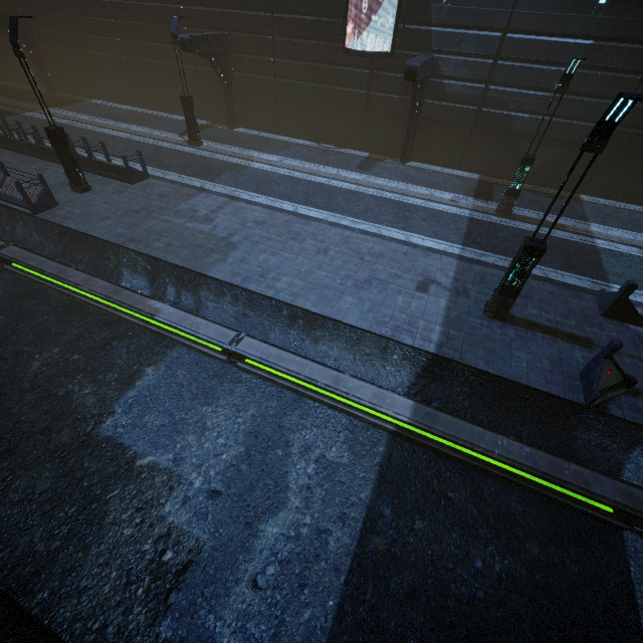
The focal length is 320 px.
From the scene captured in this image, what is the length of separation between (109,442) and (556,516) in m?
10.1

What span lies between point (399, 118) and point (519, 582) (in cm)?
2053

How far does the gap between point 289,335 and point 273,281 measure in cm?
190

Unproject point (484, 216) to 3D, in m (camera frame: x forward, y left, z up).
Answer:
(14.55, -7.39, 4.75)

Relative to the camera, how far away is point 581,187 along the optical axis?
1689 cm

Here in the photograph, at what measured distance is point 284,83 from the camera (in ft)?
63.7

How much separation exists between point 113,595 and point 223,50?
24759 mm

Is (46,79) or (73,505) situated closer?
(73,505)

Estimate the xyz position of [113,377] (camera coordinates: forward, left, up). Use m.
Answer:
(8.82, 5.72, -1.53)

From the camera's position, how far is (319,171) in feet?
57.0

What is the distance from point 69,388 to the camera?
8508mm

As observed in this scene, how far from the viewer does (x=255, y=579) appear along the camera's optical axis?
5.91m

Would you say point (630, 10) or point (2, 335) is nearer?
point (2, 335)

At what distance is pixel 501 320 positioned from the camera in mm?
9633

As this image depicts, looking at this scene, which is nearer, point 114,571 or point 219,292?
point 114,571

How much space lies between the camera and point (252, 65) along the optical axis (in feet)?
64.0

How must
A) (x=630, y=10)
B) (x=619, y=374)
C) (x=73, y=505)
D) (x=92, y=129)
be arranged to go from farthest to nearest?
1. (x=92, y=129)
2. (x=630, y=10)
3. (x=619, y=374)
4. (x=73, y=505)

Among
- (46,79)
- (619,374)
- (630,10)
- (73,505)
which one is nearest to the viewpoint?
(73,505)

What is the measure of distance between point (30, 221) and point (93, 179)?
3769 millimetres

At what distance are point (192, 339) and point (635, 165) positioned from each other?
2148 centimetres

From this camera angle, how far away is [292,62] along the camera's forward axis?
18.5 meters

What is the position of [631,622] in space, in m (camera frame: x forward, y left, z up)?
(5.75, -5.55, -5.39)

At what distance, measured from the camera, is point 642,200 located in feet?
53.2
